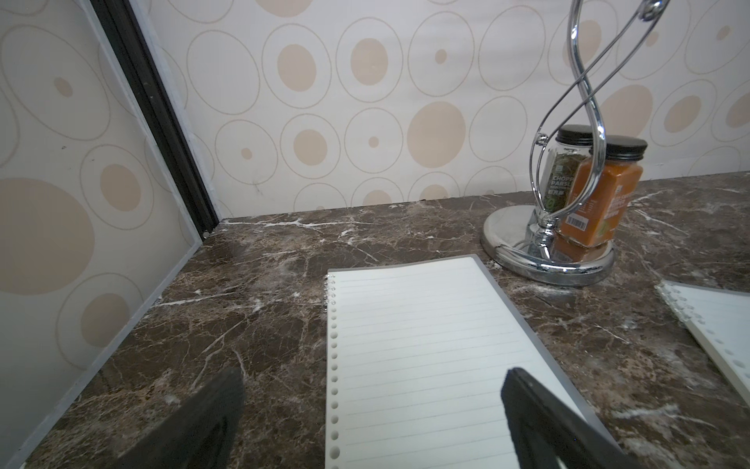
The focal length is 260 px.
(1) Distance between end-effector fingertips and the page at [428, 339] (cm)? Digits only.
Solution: 15.8
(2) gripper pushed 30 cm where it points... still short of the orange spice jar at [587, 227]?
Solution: no
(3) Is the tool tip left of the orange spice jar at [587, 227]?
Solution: yes
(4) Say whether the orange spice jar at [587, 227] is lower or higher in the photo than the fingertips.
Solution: higher
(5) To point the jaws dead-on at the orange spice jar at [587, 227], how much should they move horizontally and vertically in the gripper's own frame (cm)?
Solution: right 23.9; down 3.7
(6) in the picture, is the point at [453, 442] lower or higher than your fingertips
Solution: lower
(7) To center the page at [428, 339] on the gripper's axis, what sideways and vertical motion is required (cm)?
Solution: right 5.1; down 10.0
